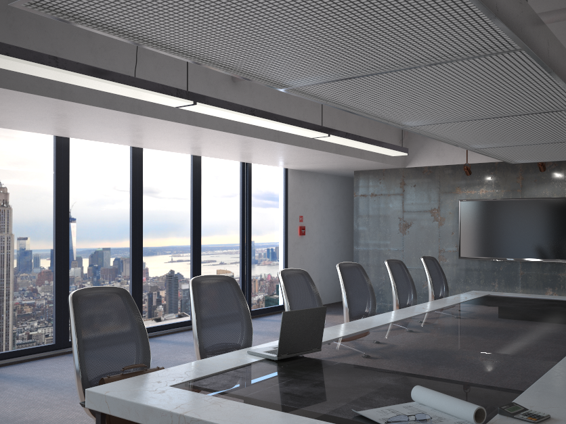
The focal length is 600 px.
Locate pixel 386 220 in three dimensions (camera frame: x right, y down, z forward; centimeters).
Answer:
(182, 14, 1058)

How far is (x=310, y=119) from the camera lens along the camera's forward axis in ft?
26.1

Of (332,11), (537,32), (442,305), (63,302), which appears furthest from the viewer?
(63,302)

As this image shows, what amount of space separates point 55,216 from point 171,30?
5.08 metres

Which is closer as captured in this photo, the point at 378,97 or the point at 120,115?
the point at 378,97

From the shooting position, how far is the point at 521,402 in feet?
8.45

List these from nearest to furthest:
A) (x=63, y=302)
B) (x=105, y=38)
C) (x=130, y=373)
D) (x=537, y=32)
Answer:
(x=537, y=32)
(x=130, y=373)
(x=105, y=38)
(x=63, y=302)

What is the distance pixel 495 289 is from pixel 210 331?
6716 mm

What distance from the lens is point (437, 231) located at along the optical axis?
1004 cm

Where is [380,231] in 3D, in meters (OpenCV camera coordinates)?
(1.73, 0.35, 10.64)

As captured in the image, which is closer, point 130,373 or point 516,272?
point 130,373

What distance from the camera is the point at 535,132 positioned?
17.1 feet

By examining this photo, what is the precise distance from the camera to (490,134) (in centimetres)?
527

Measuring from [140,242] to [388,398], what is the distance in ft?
19.5

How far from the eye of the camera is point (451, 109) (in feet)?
13.7

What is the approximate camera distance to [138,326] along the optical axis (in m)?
3.37

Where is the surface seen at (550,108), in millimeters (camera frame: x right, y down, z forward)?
(1819, -704, 4151)

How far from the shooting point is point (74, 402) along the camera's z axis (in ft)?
16.6

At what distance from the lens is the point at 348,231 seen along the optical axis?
41.1 ft

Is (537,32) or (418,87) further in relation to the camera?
(418,87)

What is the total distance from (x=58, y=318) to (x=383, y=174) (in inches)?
238

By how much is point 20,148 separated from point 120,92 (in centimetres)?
302

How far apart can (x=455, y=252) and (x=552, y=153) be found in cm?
346
